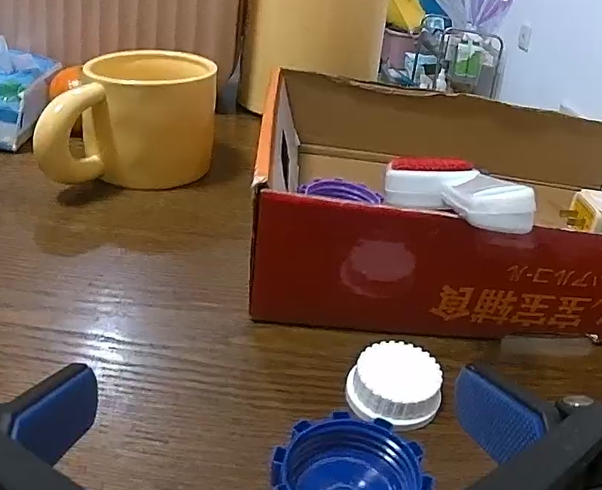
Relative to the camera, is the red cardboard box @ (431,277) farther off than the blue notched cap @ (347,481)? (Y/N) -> Y
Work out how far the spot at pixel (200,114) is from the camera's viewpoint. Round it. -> 37 centimeters
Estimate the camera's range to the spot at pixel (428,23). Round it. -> 223 centimeters
